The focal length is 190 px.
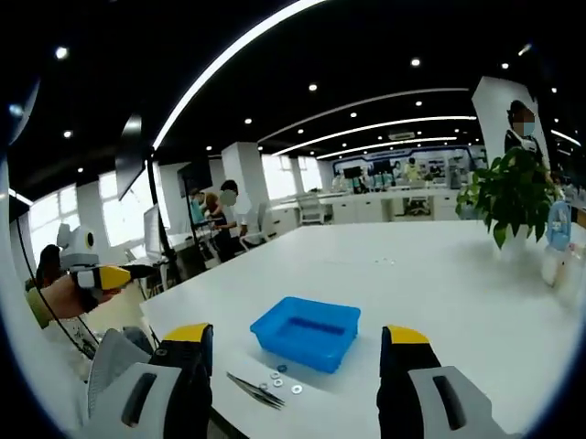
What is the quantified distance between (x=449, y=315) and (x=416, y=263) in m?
0.262

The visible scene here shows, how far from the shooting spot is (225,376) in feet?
0.820

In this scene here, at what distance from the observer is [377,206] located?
250.9 cm

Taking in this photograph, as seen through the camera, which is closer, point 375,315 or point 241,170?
point 375,315

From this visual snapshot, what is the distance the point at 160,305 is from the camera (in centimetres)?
52.7

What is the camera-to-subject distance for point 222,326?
15.86 inches

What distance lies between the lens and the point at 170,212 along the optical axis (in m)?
3.697

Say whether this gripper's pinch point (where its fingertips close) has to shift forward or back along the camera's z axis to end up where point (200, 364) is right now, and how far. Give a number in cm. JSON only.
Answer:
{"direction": "back", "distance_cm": 3.9}

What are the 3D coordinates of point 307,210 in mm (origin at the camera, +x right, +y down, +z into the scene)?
(187, -364, 3172)

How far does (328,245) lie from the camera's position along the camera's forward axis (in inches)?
34.41

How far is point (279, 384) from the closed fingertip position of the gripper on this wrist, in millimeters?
203

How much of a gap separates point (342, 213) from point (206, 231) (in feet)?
6.336

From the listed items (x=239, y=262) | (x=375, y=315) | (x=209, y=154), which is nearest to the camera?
(x=375, y=315)

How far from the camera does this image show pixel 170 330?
0.385 metres

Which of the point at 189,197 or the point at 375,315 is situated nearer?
the point at 375,315

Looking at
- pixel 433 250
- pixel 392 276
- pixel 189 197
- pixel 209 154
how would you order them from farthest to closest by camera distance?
pixel 209 154, pixel 189 197, pixel 433 250, pixel 392 276

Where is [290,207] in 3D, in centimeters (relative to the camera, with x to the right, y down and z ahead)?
(-8.9, -44.7, 333.7)

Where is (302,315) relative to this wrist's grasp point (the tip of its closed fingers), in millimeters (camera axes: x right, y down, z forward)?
(10, 111, 256)

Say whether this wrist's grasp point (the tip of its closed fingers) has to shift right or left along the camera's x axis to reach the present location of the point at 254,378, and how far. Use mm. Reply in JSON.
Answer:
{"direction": "left", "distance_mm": 72}

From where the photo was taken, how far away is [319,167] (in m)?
5.349

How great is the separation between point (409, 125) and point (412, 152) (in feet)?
2.903

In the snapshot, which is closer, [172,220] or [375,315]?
[375,315]

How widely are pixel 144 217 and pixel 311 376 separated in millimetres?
1107

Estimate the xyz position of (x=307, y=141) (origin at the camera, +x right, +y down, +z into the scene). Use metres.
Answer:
(0.305, -2.463, 4.782)

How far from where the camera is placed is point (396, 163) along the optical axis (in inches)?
184.13

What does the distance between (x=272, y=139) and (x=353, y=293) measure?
15.777ft

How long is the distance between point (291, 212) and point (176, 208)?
2.703 metres
